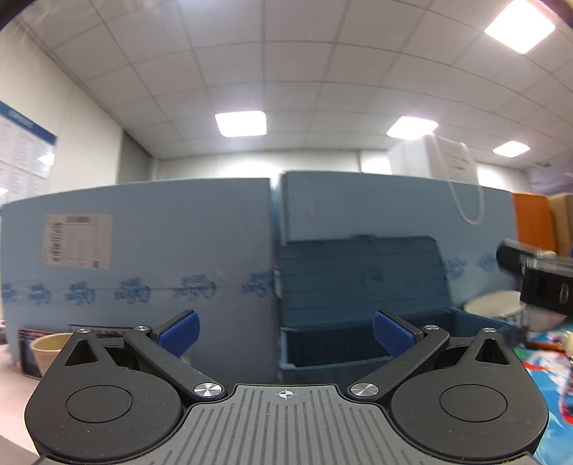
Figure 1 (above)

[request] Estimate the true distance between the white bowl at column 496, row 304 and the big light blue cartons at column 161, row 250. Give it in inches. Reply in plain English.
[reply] The vector from the white bowl at column 496, row 304 to the big light blue cartons at column 161, row 250 has a length of 18.6 inches.
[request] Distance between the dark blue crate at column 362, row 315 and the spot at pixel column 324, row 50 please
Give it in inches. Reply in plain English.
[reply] From the dark blue crate at column 362, row 315 to the spot at pixel column 324, row 50 it is 94.9 inches.
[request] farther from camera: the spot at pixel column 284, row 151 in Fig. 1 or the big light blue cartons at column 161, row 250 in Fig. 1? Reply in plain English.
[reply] Given the spot at pixel column 284, row 151 in Fig. 1 and the big light blue cartons at column 161, row 250 in Fig. 1, the farther one from the lens is the spot at pixel column 284, row 151 in Fig. 1.
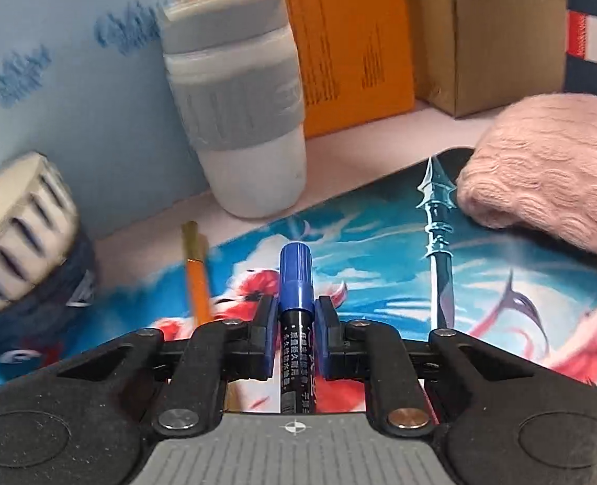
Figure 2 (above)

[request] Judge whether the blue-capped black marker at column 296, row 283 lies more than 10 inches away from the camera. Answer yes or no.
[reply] no
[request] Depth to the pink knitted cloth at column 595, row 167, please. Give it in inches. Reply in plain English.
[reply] The photo places the pink knitted cloth at column 595, row 167 at a depth of 6.6 inches.
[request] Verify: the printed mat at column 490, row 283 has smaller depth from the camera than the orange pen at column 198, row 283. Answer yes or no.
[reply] yes
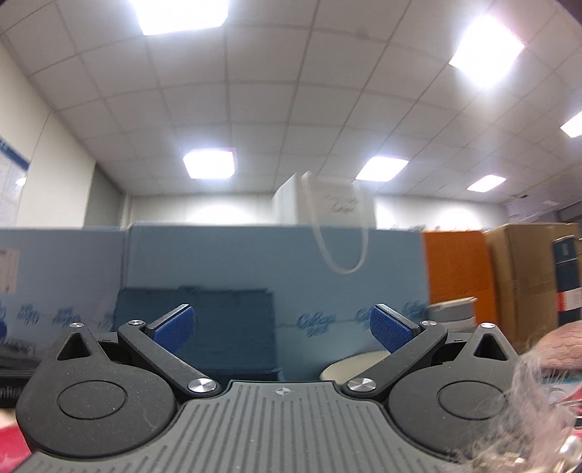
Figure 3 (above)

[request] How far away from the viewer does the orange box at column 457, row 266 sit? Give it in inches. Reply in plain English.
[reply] Looking through the camera, the orange box at column 457, row 266 is about 18.0 inches away.
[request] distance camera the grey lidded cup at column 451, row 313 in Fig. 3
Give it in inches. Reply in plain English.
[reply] Measured from the camera, the grey lidded cup at column 451, row 313 in Fig. 3 is 13.2 inches away.
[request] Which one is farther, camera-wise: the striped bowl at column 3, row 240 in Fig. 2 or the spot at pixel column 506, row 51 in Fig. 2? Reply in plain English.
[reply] Between the striped bowl at column 3, row 240 in Fig. 2 and the spot at pixel column 506, row 51 in Fig. 2, the object deeper in the scene is the spot at pixel column 506, row 51 in Fig. 2.
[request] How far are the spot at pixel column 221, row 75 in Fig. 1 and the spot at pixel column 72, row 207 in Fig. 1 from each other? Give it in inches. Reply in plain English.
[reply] From the spot at pixel column 221, row 75 in Fig. 1 to the spot at pixel column 72, row 207 in Fig. 1 it is 98.4 inches.
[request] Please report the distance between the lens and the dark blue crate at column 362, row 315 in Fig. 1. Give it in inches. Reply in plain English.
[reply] Seen from the camera, the dark blue crate at column 362, row 315 in Fig. 1 lies at a depth of 10.9 inches.
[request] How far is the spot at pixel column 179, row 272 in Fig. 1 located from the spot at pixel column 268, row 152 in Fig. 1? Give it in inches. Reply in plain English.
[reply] As the crow flies, the spot at pixel column 179, row 272 in Fig. 1 to the spot at pixel column 268, row 152 in Fig. 1 is 163.7 inches.
